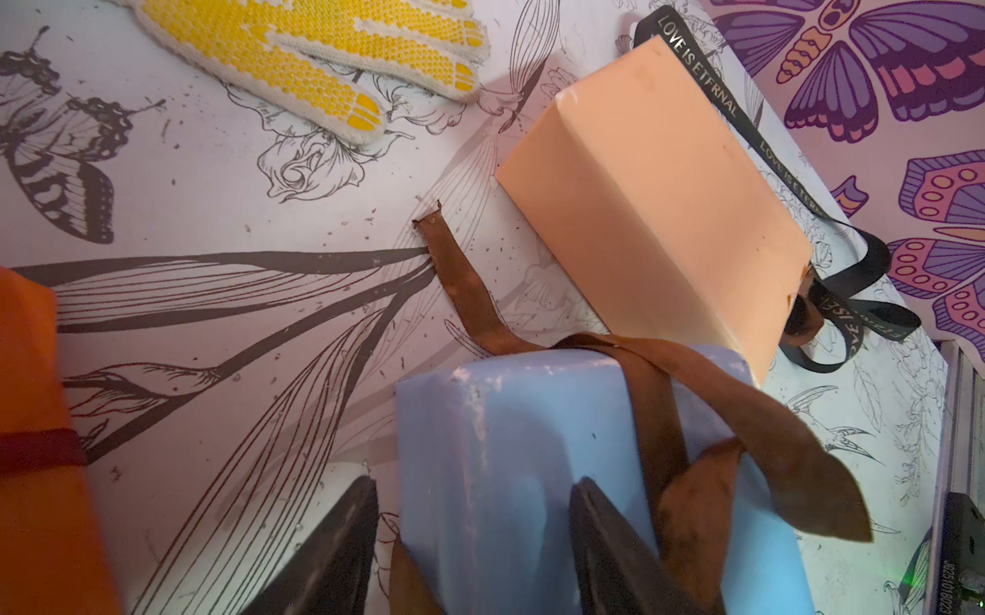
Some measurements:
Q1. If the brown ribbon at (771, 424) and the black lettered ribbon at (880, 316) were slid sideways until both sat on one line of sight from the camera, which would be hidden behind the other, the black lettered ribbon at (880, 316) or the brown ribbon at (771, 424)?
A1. The black lettered ribbon.

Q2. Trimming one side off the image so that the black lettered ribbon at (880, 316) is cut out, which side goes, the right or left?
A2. Right.

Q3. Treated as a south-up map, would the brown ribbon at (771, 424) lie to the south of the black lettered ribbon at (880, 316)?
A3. No.

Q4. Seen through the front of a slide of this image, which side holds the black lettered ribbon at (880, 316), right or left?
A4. Right.

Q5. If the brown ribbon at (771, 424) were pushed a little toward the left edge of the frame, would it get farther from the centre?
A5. No.

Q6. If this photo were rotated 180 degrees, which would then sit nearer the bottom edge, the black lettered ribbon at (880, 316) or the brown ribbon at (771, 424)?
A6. The black lettered ribbon.

